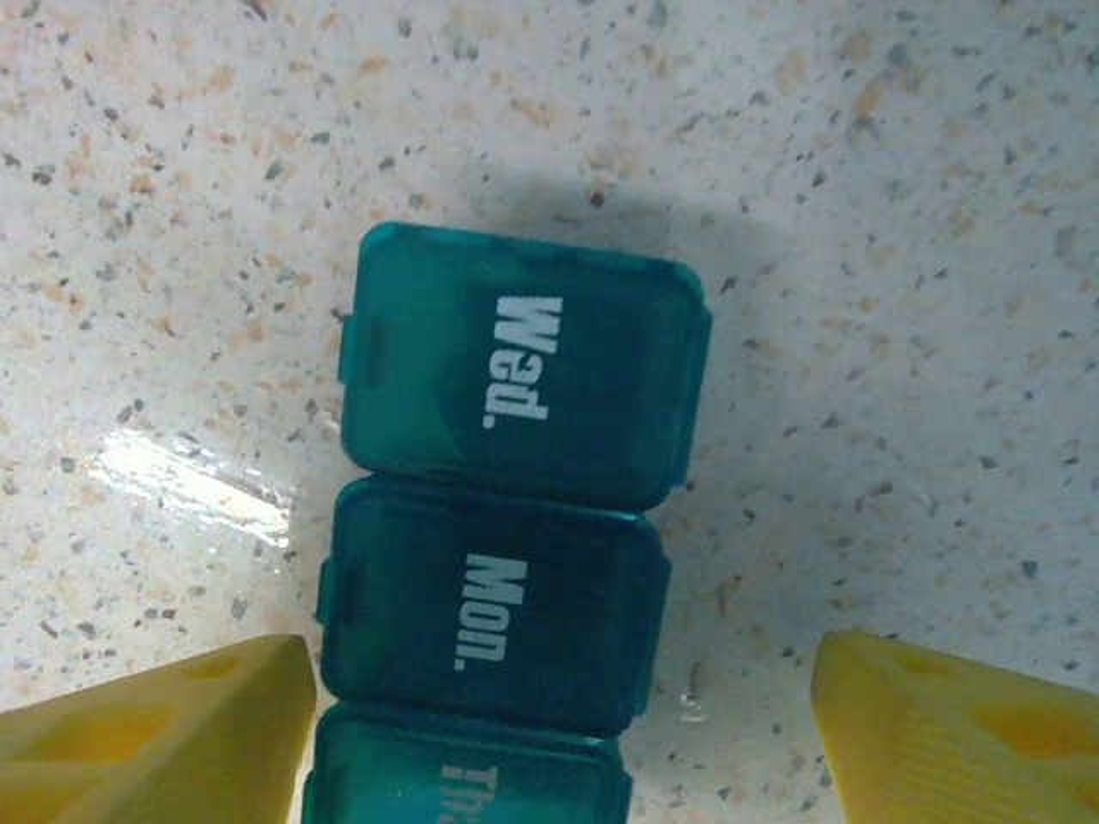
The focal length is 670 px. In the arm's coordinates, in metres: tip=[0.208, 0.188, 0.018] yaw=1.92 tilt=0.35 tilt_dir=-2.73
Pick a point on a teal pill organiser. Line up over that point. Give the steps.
Teal pill organiser: pixel (500, 517)
Spot straight below the gripper: (561, 668)
Gap right in the image ≈ -0.006 m
Gap up in the image ≈ 0.024 m
Image right, in the arm's axes = (cos(yaw), sin(yaw)) = (cos(1.92), sin(1.92)) = (-0.342, 0.940)
Image up, in the arm's axes = (-sin(yaw), cos(yaw)) = (-0.940, -0.342)
Move = gap right × image right + gap up × image up = -0.006 × (-0.342, 0.940) + 0.024 × (-0.940, -0.342) = (-0.021, -0.014) m
Goal = tip + move = (0.208, 0.188) + (-0.021, -0.014) = (0.187, 0.174) m
Length of the move = √((-0.021)² + (-0.014)²) = 0.025 m
Already lined up (within 0.02 m)? 0.025 ≥ 0.02, so no
